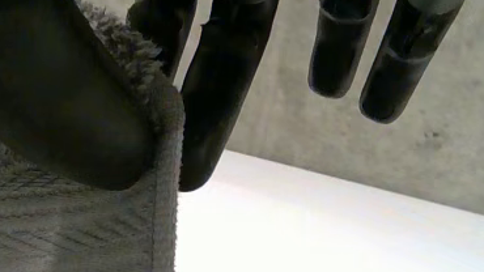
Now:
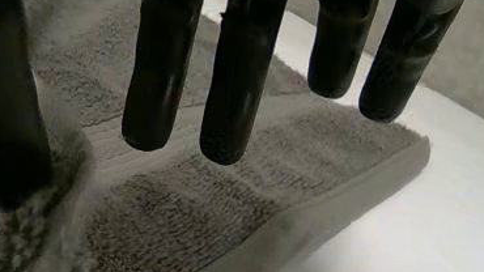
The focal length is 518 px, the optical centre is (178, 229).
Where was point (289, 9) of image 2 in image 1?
[300, 168]
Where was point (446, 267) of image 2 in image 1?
out of view
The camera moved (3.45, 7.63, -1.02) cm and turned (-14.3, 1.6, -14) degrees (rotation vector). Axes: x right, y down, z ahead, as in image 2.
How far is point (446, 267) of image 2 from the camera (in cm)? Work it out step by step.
Same point in image 1: out of view, so can't triangulate
Estimated depth ≈ 34.1 cm
